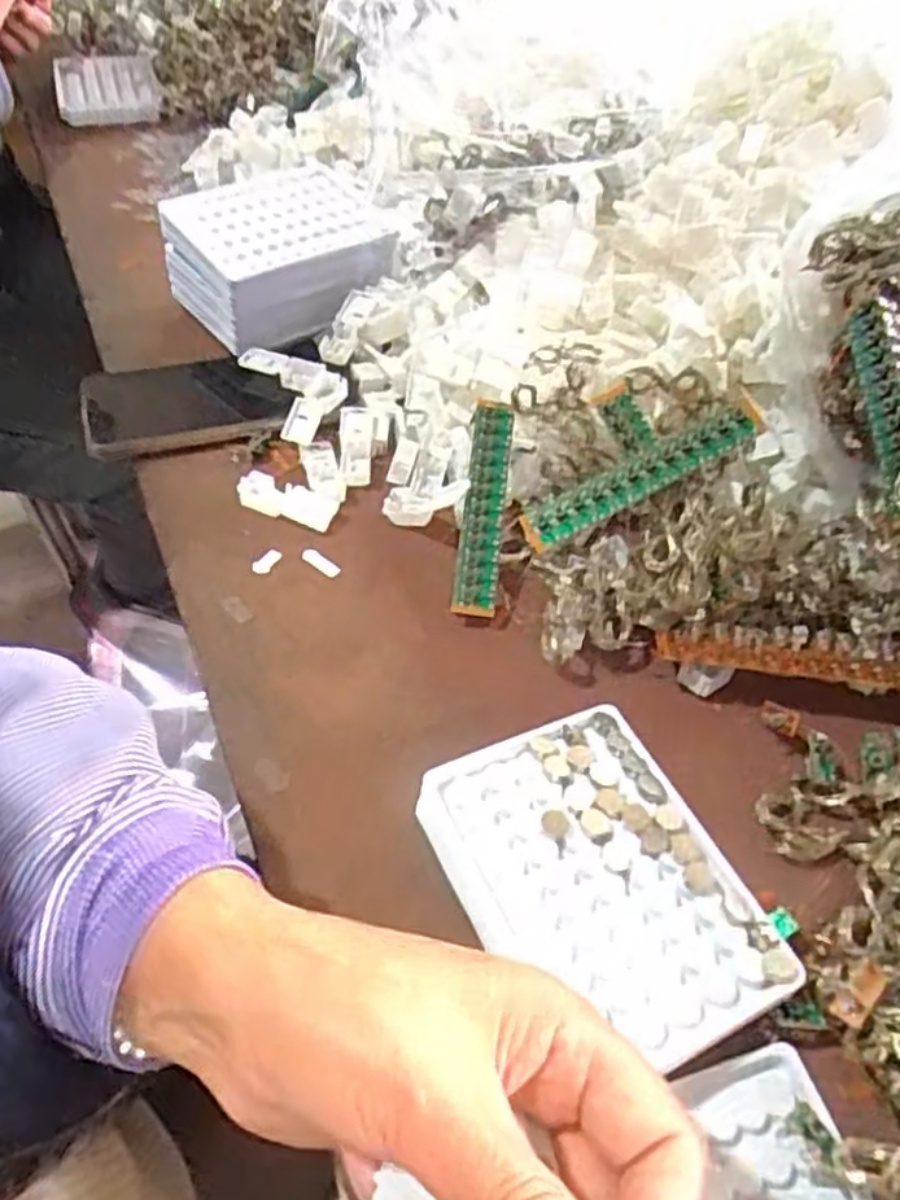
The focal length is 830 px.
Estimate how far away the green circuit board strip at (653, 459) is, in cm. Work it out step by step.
Edge pixels: (518, 522), (749, 398)
Real span ≈ 13.0 cm
Span in the image = √((749 - 518)² + (522 - 398)²) = 262 px
Distance = focal length · real span / span in the image = 830 · 13.0 / 262 = 41.2 cm
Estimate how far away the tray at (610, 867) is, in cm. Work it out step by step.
Edge pixels: (487, 747), (708, 1050)
Real span ≈ 14.8 cm
Span in the image = √((708 - 487)² + (1050 - 747)²) = 375 px
Distance = focal length · real span / span in the image = 830 · 14.8 / 375 = 32.8 cm
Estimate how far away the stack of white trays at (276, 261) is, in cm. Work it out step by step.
Edge pixels: (170, 288), (393, 229)
Real span ≈ 15.9 cm
Span in the image = √((393 - 170)² + (288 - 229)²) = 231 px
Distance = focal length · real span / span in the image = 830 · 15.9 / 231 = 57.1 cm
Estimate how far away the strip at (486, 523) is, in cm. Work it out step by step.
Edge pixels: (496, 403), (471, 617)
Real span ≈ 11.6 cm
Span in the image = √((496 - 471)² + (617 - 403)²) = 215 px
Distance = focal length · real span / span in the image = 830 · 11.6 / 215 = 44.8 cm
